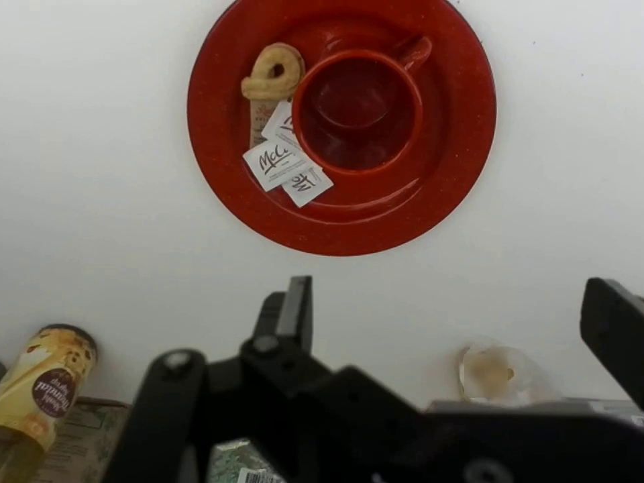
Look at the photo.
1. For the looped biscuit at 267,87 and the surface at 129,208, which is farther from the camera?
The farther one is the surface at 129,208.
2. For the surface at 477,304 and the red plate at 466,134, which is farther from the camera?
The farther one is the surface at 477,304.
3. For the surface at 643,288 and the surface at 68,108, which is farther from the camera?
The farther one is the surface at 643,288.
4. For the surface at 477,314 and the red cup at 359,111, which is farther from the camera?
The farther one is the surface at 477,314.
